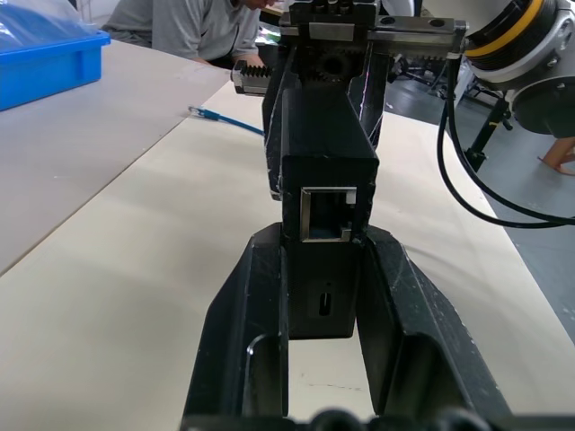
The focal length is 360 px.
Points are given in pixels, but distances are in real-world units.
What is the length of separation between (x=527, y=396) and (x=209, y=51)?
112.3cm

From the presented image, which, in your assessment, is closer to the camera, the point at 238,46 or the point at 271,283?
the point at 271,283

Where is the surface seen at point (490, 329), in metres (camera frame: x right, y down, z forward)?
(0.157, 0.087, 0.270)

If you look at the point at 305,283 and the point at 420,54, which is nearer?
the point at 305,283

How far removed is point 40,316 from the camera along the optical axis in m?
0.198

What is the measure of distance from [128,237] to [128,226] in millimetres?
13

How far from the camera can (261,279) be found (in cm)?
7.0

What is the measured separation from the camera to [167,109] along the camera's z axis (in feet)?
1.517

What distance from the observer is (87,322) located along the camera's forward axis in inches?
7.87

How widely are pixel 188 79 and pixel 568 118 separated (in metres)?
0.507

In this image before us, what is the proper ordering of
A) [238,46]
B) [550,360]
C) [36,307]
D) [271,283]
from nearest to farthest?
1. [271,283]
2. [36,307]
3. [550,360]
4. [238,46]

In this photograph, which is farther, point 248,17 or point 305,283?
point 248,17

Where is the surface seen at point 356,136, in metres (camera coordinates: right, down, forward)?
(0.016, -0.019, 0.082)

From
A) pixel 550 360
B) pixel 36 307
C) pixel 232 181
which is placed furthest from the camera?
pixel 232 181

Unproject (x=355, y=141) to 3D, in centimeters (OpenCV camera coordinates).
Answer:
(1.5, -1.7, 7.9)

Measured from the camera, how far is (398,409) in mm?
67

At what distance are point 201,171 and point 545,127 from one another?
0.971ft

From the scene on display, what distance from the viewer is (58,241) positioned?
0.806 ft

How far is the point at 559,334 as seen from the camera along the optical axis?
27.9 cm

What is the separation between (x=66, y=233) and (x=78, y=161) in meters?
0.105

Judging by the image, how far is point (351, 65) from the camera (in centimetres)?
14.6

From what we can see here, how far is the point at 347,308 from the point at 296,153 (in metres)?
0.042

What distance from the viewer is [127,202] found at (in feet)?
0.963
